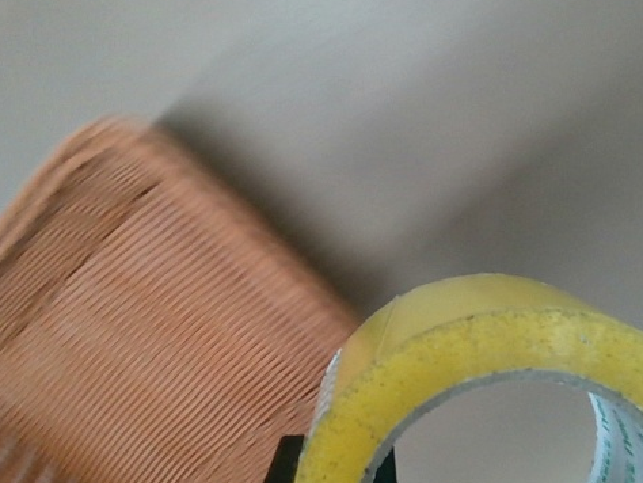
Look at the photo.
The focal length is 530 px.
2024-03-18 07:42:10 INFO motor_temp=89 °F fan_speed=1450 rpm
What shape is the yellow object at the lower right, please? A round ring
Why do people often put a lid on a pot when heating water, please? A lid keeps heat in, so the water boils sooner.
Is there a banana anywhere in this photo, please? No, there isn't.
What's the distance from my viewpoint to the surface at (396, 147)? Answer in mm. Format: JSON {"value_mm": 301}
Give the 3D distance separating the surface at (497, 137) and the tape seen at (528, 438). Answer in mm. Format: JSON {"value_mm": 212}
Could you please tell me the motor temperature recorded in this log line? 89 °F
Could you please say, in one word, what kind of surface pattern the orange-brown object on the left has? Ridged
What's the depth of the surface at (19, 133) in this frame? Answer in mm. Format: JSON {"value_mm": 341}
